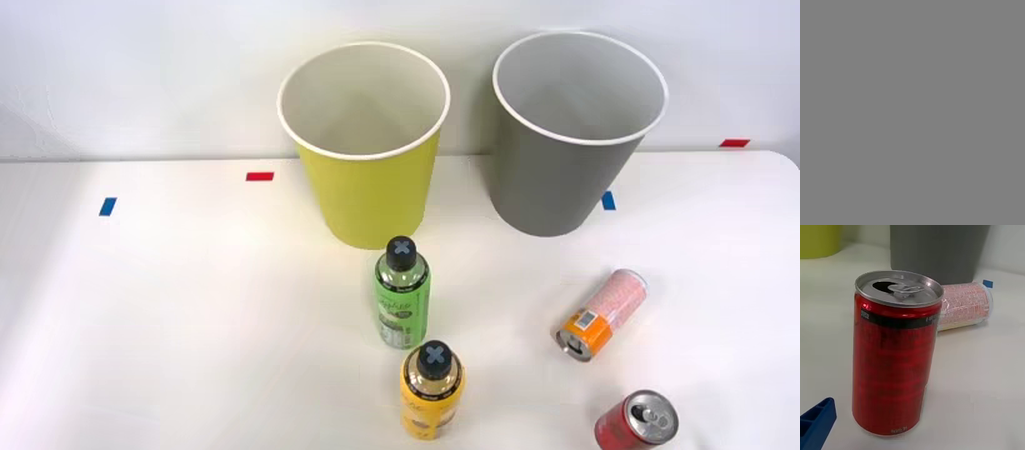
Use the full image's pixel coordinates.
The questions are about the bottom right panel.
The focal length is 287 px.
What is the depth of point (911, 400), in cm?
18.6
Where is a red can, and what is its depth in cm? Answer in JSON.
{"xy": [894, 352], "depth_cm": 16.0}
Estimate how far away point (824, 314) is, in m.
0.334
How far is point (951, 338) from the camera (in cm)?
33.2
